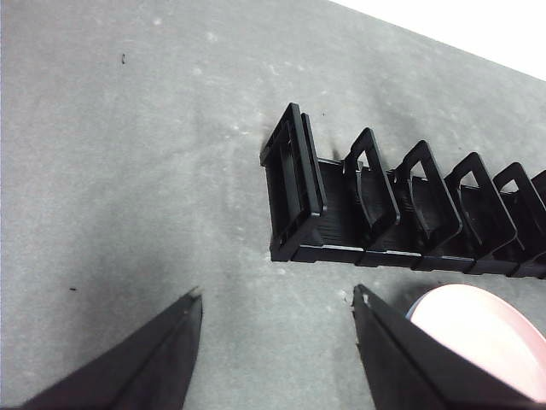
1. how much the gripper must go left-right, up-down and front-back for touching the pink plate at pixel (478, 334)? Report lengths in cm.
right 18.9 / down 17.5 / forward 20.1
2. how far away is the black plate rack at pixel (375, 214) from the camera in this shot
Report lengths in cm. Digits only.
37.0
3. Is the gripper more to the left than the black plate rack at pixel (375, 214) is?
yes
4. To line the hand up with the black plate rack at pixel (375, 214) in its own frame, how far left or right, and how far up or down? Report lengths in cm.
right 9.1 / down 6.7
